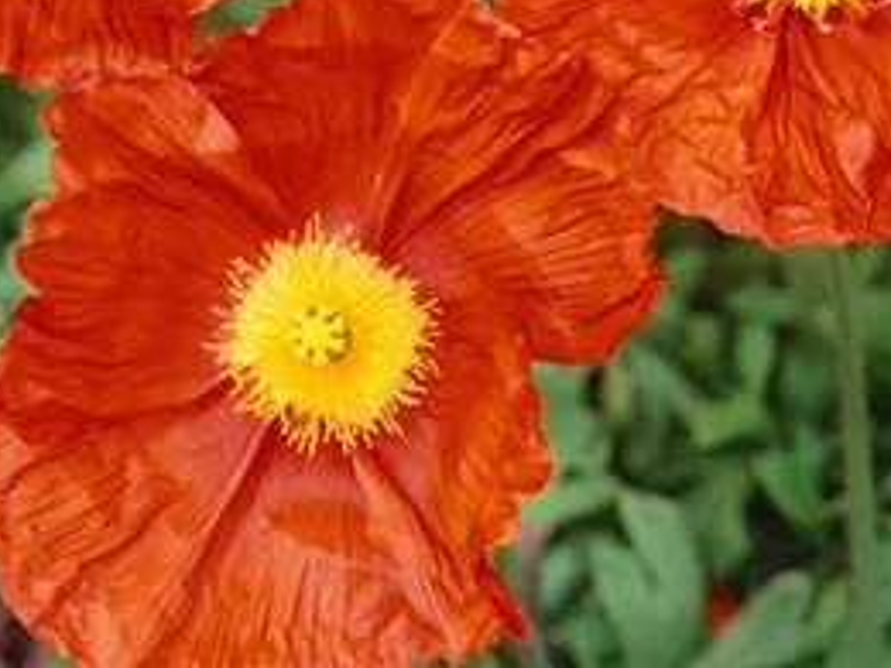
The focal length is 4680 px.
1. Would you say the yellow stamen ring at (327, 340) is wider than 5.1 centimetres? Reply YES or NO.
NO
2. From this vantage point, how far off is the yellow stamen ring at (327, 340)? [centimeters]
45.2
